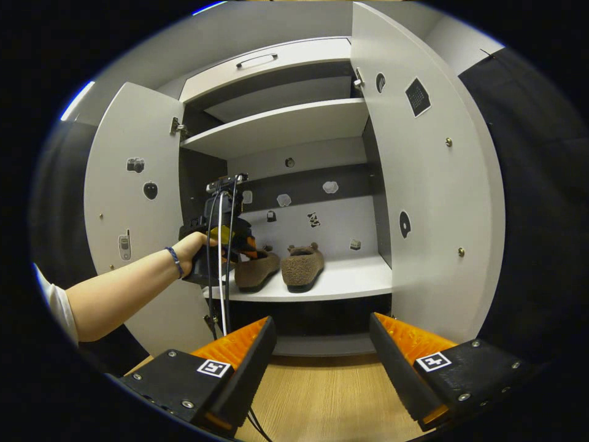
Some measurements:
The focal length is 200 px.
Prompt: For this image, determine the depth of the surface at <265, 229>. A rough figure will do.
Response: 696 millimeters

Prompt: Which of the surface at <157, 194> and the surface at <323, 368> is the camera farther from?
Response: the surface at <323, 368>

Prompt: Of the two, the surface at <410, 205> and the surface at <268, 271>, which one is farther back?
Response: the surface at <268, 271>

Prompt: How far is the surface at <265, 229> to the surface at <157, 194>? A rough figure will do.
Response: 409 millimeters

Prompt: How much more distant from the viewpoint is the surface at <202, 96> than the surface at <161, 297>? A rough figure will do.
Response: 108 millimeters

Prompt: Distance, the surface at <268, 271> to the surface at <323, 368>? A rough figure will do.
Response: 387 millimeters

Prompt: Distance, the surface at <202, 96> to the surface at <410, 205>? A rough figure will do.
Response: 617 millimeters

